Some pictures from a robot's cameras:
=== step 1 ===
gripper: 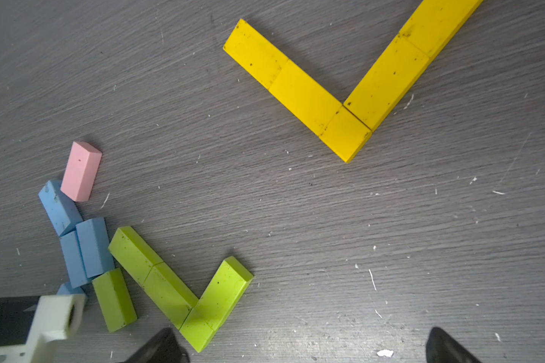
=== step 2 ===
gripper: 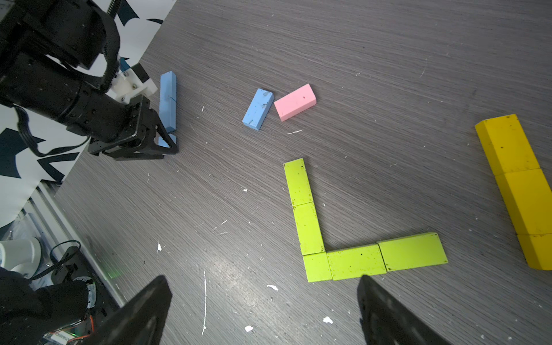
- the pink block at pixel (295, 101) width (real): 0.03 m
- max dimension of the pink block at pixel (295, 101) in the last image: 0.06 m
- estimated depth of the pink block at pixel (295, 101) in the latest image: 0.30 m
